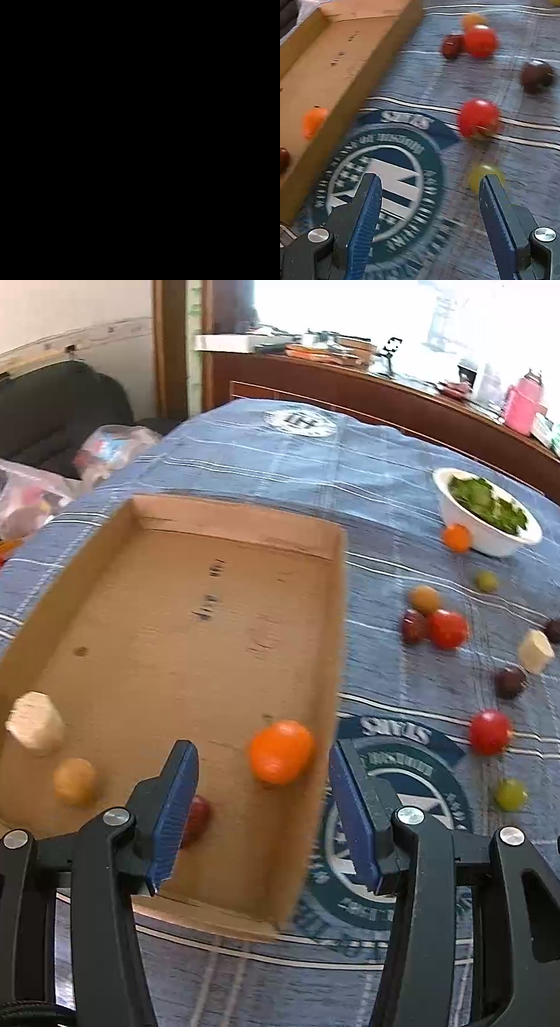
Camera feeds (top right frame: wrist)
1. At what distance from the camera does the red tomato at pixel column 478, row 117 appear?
about 19.5 centimeters
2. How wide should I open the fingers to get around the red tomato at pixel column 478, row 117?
about 3.1 centimeters
